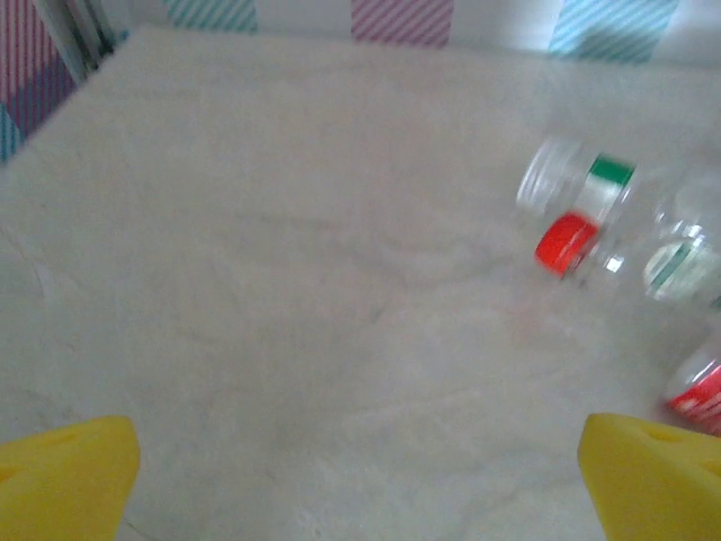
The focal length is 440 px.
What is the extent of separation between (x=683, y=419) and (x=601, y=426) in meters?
0.145

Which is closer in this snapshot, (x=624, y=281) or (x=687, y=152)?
(x=624, y=281)

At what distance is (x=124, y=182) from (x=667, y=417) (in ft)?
1.052

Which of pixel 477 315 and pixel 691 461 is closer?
pixel 691 461

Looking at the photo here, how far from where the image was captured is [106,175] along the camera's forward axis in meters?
0.284

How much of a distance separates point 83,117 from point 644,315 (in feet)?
1.264

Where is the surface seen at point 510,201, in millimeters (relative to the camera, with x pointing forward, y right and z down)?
(272, 97, -44)

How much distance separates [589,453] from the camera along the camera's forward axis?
9.0 centimetres

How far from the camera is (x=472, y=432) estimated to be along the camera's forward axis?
0.187 metres

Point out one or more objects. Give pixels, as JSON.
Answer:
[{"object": "red-capped clear bottle", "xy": [569, 241]}]

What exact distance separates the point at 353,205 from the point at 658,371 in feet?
0.586

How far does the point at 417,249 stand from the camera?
24.8 cm

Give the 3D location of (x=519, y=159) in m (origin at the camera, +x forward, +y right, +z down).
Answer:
(0.298, 0.112, -0.076)

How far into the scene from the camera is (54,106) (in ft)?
1.336

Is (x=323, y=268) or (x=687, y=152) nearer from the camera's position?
(x=323, y=268)

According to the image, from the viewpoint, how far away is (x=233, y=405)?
0.193 m

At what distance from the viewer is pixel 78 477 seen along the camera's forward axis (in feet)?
0.246

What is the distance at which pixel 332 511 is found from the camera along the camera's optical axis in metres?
0.168
